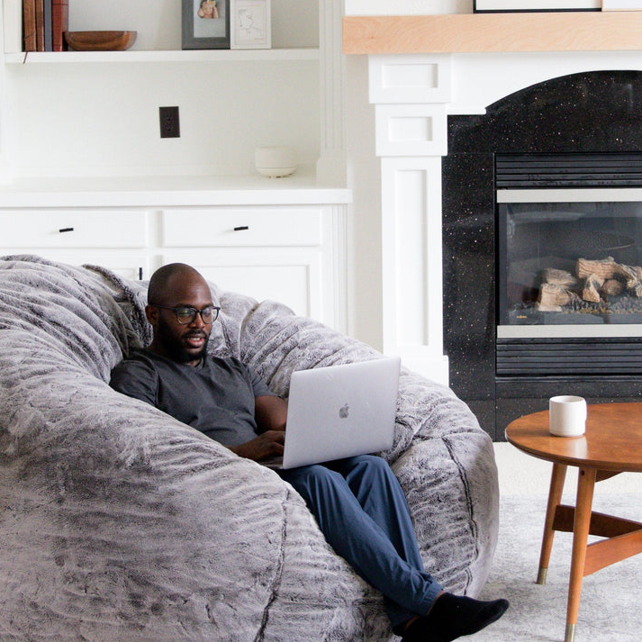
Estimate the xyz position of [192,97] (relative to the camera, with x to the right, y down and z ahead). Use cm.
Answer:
(-52, -90, 467)

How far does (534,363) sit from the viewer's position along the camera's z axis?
413 centimetres

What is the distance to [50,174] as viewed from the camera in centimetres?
470

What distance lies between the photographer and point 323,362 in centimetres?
306

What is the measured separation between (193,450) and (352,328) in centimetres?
186

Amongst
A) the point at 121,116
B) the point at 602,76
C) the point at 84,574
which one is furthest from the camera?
the point at 121,116

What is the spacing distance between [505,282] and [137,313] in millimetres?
1582

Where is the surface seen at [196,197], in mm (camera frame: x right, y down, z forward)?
(-434, -431, 4075)

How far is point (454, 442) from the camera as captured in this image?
8.80 feet

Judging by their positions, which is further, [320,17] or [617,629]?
[320,17]

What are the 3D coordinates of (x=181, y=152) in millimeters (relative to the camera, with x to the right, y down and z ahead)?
(-562, -679, 4698)

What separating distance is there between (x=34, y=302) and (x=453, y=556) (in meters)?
1.11

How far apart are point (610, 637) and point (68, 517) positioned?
1.16 m

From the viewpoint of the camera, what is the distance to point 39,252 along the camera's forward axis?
4145mm

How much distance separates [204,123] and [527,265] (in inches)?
57.1

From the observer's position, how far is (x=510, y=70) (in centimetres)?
392

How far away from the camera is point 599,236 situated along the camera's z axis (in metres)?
4.11

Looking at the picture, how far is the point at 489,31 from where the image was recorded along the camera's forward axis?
3.82 metres

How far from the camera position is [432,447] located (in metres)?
2.65

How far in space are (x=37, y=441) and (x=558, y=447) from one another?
1076 mm

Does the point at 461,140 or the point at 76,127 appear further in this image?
the point at 76,127

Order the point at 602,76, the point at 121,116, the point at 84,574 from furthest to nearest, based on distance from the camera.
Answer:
1. the point at 121,116
2. the point at 602,76
3. the point at 84,574

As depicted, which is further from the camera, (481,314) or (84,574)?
(481,314)
